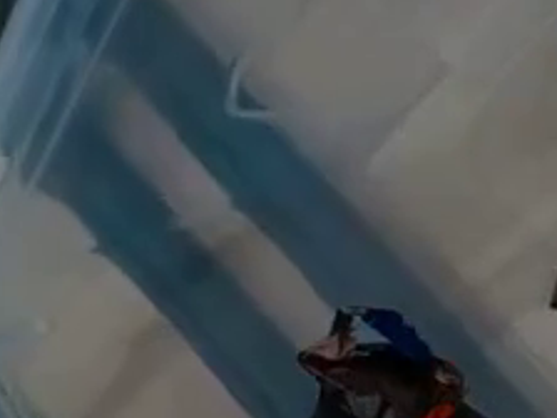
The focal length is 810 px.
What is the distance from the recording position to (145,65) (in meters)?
0.281

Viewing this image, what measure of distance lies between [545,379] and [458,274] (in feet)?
0.136

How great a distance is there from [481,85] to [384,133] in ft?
0.107

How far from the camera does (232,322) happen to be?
0.951 ft

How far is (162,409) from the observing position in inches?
12.55

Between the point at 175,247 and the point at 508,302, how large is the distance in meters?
0.120

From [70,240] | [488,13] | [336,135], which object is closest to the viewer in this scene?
[488,13]

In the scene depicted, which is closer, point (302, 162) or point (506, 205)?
point (506, 205)

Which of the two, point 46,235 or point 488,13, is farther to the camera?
point 46,235

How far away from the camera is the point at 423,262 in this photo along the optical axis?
9.88 inches

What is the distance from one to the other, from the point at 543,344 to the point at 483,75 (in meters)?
0.082

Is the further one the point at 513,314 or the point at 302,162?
the point at 302,162

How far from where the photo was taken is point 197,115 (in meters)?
0.276

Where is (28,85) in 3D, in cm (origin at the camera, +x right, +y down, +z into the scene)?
(-3.5, -1.7, 11.8)

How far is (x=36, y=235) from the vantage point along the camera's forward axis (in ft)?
1.072

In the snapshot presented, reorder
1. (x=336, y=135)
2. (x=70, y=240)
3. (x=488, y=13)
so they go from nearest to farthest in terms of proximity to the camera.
(x=488, y=13) → (x=336, y=135) → (x=70, y=240)

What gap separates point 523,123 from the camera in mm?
227

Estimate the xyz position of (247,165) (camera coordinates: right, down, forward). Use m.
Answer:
(-0.010, -0.014, 0.272)

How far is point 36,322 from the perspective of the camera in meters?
0.341

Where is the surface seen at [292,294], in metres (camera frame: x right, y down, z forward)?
(0.005, 0.030, 0.275)

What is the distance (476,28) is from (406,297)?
84 mm

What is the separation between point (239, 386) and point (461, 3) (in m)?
0.155

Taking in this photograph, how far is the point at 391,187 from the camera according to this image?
25.0 cm
